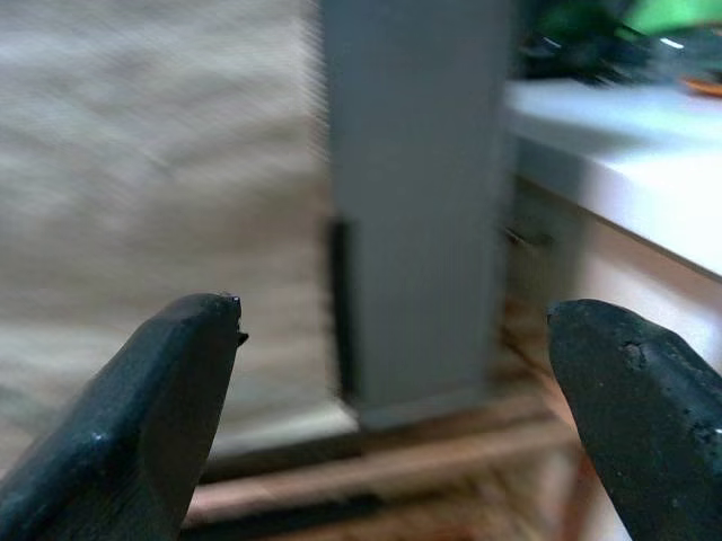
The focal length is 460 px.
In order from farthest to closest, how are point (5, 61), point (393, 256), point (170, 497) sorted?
point (393, 256)
point (5, 61)
point (170, 497)

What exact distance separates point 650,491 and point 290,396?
0.21 metres

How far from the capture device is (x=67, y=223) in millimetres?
196

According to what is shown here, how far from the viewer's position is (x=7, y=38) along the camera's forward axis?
0.16 metres

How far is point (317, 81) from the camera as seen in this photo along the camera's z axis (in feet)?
0.61

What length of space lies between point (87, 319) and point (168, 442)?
0.19 meters

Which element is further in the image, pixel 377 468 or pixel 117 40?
pixel 377 468

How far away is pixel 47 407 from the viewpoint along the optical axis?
237 mm

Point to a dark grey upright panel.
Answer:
[411,169]

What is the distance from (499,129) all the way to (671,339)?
0.16 metres

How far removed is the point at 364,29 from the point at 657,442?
173mm

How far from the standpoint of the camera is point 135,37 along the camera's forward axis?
6.64 inches

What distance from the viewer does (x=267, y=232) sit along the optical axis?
0.21m

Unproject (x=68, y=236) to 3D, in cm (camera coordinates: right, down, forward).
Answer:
(-12.9, -1.3, 19.9)

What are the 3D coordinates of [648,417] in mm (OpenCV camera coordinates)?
(43, 23, 68)

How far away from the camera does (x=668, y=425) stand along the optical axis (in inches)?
2.51

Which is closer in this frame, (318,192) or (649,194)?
(318,192)

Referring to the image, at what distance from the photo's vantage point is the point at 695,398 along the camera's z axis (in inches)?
2.41
